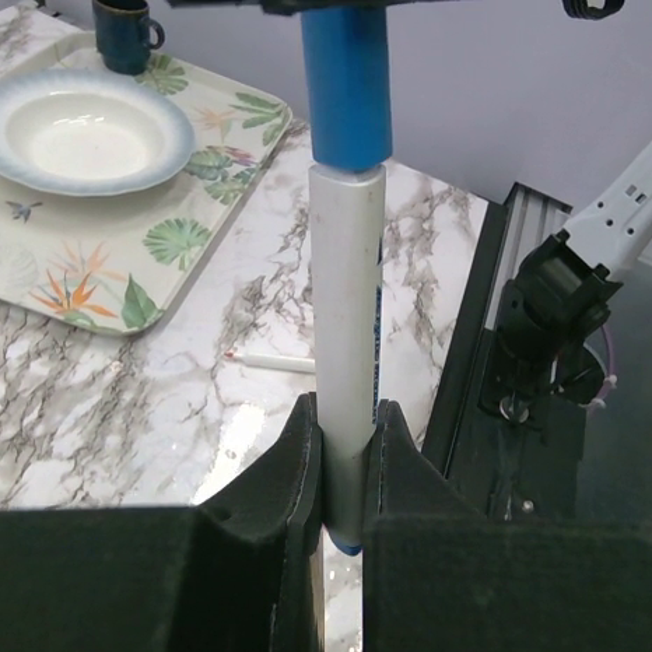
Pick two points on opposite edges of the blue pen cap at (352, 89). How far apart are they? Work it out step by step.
Real size ~ 1.1 cm
Opposite edges: (308, 93), (389, 87)
Size in pixels = sqrt((389 - 308)**2 + (93 - 87)**2) = 81 px
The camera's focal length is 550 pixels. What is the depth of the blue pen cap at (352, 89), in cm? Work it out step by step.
Distance = focal length * real size / size in pixels = 550 * 1.1 / 81 = 7.5 cm
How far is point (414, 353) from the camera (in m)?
0.560
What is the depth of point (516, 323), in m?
0.556
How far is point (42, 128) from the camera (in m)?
0.572
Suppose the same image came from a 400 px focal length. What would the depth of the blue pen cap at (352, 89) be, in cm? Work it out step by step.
Distance = focal length * real size / size in pixels = 400 * 1.1 / 81 = 5.4 cm
